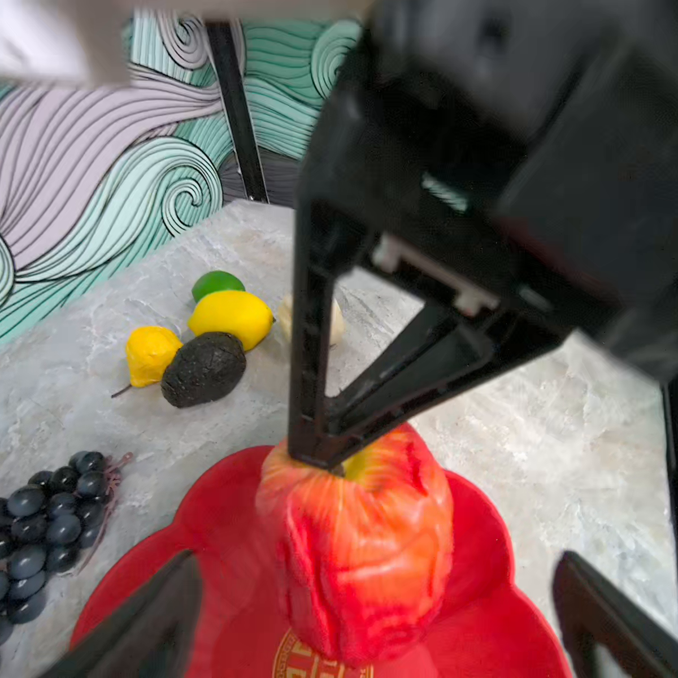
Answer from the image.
If the dark round fruit at column 27, row 500 must end up exactly halfway across the photo, which way does it travel, left or right? Right
Viewing this photo the right way up, on which side of the dark round fruit at column 27, row 500 does the lemon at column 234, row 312 appear: right or left? Right
With one ping from a sonar on the camera, would it pick up the echo off the lemon after the one off the dark round fruit at column 27, row 500? Yes
Suppose the lens is sharp at the distance of the lemon. Is the dark round fruit at column 27, row 500 blurry from being in front of the focus or behind the focus? In front of the focus
To centre the lemon in the photo, should the lemon be slid right or left, as seen from the camera? Right
If objects in the photo were listed from top to bottom, which of the dark round fruit at column 27, row 500 or the lemon would come later? The dark round fruit
